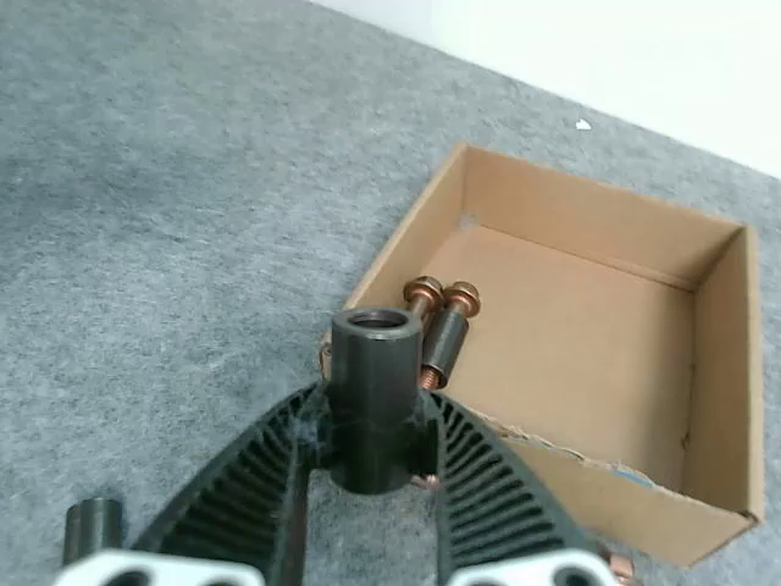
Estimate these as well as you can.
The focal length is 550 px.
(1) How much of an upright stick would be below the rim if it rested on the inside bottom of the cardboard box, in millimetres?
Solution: 49
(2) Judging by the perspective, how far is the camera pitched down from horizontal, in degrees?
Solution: 47
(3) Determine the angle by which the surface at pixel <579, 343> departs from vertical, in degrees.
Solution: 90
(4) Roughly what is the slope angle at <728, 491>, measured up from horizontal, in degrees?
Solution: 88
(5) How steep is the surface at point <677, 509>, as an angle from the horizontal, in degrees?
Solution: 89
